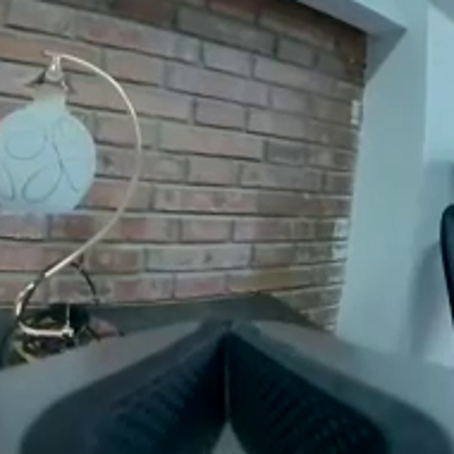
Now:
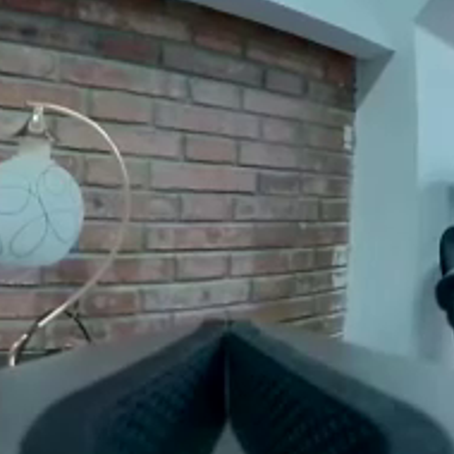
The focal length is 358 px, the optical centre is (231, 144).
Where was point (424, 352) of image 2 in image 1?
[419, 327]
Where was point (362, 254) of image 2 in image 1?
[362, 228]
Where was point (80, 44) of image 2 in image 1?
[95, 2]
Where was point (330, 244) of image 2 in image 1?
[332, 217]
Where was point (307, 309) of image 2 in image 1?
[305, 278]
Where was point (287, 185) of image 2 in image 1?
[294, 155]
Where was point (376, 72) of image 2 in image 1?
[387, 49]
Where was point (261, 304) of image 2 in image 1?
[261, 271]
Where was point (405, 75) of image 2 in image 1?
[415, 53]
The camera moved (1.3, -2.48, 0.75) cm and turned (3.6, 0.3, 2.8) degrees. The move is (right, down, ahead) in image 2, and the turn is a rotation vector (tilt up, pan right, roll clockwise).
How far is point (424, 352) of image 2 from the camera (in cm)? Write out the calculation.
Match in image 1: (419, 327)
Lens distortion: too large to triangulate
Depth ≈ 72.9 cm
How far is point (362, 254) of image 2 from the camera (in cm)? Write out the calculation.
Match in image 1: (362, 228)
Lens distortion: too large to triangulate
Depth ≈ 86.1 cm
